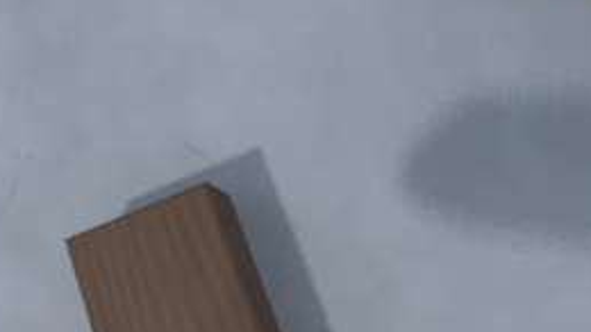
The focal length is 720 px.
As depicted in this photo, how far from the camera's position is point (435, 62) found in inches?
9.95

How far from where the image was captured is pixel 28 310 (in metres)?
0.26

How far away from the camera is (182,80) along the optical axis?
26.4 cm

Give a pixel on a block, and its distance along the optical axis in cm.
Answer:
[187, 312], 21.4 cm

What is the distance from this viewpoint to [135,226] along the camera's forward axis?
0.22 m

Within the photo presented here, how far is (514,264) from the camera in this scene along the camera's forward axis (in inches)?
9.42

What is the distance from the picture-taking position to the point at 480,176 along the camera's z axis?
0.803ft

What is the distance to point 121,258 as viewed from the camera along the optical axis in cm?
21.9
